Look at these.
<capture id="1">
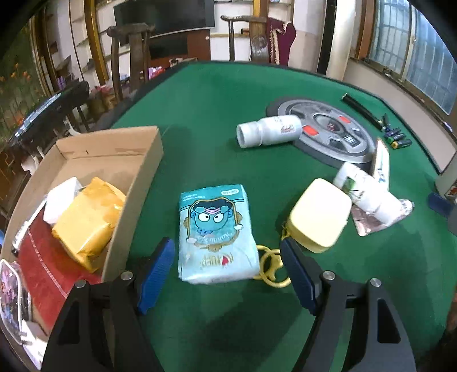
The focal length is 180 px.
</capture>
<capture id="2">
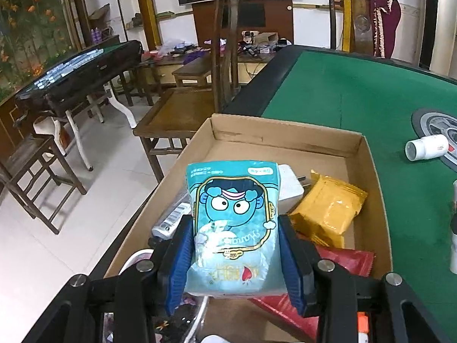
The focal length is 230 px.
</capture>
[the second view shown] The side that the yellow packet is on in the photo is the right.
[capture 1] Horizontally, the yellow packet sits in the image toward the left.
